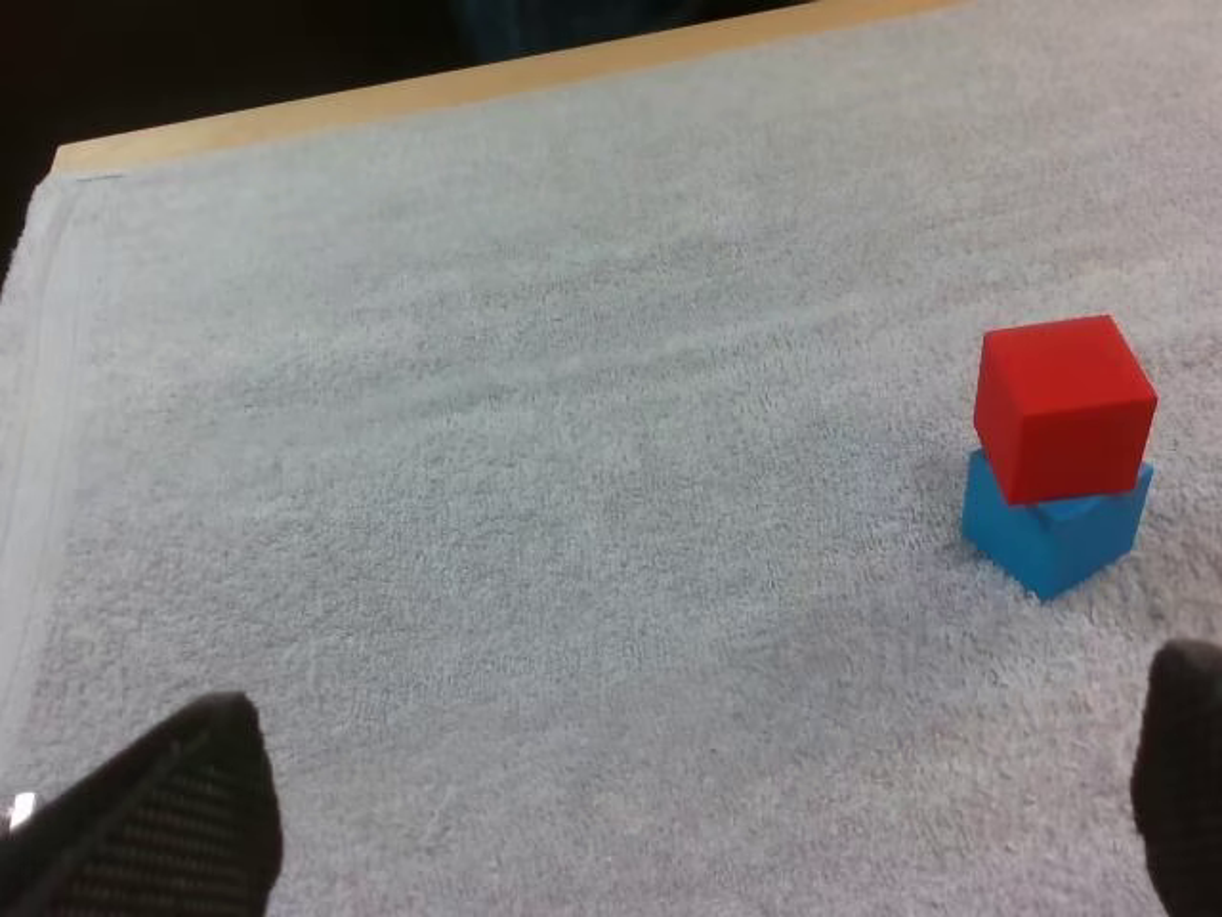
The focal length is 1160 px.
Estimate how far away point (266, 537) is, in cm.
43.3
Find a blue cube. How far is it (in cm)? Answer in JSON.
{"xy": [1051, 545], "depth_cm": 34.9}
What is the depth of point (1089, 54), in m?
0.595
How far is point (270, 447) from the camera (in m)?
0.467
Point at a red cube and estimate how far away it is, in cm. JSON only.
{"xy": [1066, 400], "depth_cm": 32.8}
